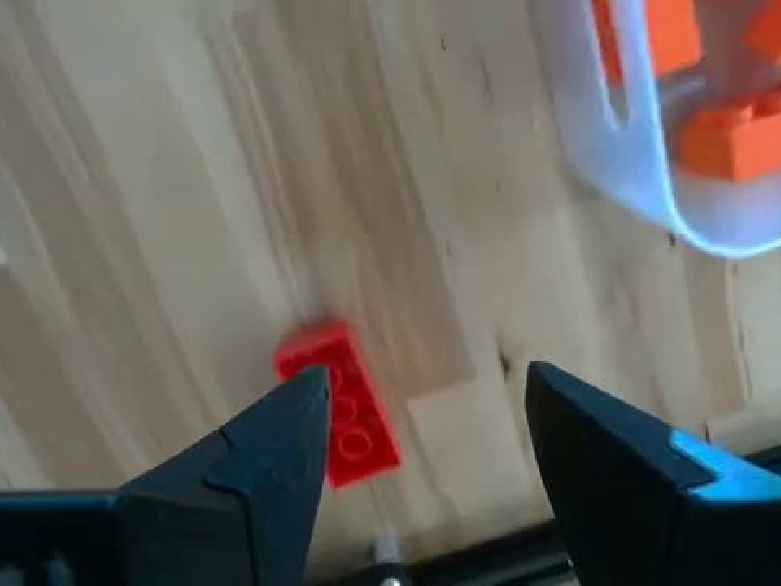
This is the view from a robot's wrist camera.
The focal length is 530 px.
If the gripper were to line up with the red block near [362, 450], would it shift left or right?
left
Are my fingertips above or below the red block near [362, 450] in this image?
above
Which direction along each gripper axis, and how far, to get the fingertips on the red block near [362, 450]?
left: 2.0 cm, then down: 8.1 cm, then forward: 8.5 cm
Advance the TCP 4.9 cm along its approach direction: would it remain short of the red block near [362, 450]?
yep
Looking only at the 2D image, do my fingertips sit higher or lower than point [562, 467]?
higher
